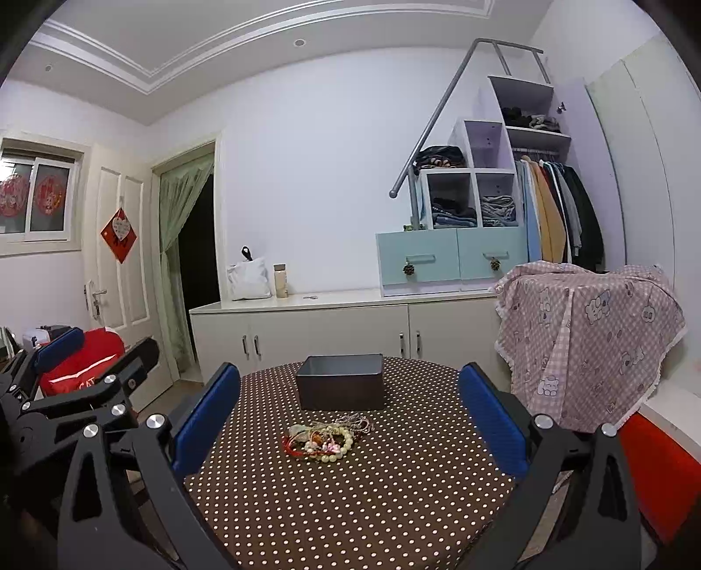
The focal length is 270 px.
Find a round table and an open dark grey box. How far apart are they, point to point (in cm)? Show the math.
Round table: at (394, 495), depth: about 22.1 cm
Open dark grey box: at (341, 380), depth: about 40.9 cm
Difference in the image plane: about 9.4 cm
Depth difference = 40.9 - 22.1 = 18.8 cm
Total distance = sqrt(difference in the image plane^2 + depth difference^2) = sqrt(9.4^2 + 18.8^2) = 21.0 cm
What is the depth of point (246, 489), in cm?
23.2
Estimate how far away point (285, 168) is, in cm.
162.1
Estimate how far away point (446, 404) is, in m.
0.395
